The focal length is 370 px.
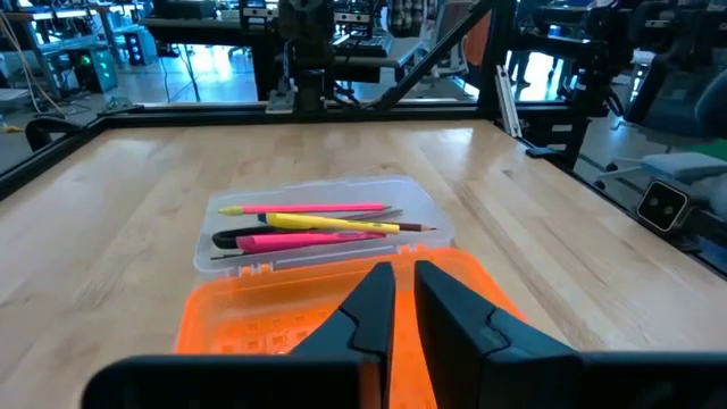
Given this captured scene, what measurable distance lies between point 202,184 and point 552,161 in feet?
1.687

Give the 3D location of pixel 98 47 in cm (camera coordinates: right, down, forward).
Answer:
(-276.3, -166.4, 374.5)

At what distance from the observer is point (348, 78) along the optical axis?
103.8 centimetres

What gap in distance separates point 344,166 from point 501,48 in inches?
16.10

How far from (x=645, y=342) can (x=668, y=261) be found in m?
0.129

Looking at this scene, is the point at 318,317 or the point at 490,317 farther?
the point at 318,317

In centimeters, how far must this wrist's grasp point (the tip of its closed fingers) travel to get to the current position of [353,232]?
25.4

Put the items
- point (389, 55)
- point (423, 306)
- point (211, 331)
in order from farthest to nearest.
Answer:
point (389, 55)
point (211, 331)
point (423, 306)

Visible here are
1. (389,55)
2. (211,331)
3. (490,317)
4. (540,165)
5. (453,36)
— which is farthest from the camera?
(389,55)

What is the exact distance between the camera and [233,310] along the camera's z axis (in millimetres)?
282

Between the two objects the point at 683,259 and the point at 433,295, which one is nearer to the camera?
the point at 433,295

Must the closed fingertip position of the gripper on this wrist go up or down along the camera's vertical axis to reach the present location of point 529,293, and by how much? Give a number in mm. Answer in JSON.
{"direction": "down", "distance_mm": 54}

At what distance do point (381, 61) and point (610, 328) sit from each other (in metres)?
0.896

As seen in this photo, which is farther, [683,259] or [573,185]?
[573,185]

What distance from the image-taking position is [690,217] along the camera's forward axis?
0.362m

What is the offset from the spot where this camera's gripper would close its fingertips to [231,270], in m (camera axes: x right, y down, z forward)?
(-0.123, 0.033, 0.198)

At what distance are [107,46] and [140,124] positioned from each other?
4251 mm

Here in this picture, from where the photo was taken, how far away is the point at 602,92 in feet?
2.546

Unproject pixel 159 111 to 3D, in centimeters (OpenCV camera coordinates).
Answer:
(-40.5, -19.0, 71.5)

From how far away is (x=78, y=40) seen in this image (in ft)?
11.977

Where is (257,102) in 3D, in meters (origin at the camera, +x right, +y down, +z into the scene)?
(-0.232, -0.225, 0.781)

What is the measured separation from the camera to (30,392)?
0.231m

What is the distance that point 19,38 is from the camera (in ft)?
11.069

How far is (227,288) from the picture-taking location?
288mm

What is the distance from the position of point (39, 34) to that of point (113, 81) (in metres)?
0.660

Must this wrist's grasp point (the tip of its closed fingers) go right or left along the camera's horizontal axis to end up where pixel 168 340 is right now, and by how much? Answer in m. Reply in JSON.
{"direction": "left", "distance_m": 0.155}

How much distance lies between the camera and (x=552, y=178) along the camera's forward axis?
20.25 inches
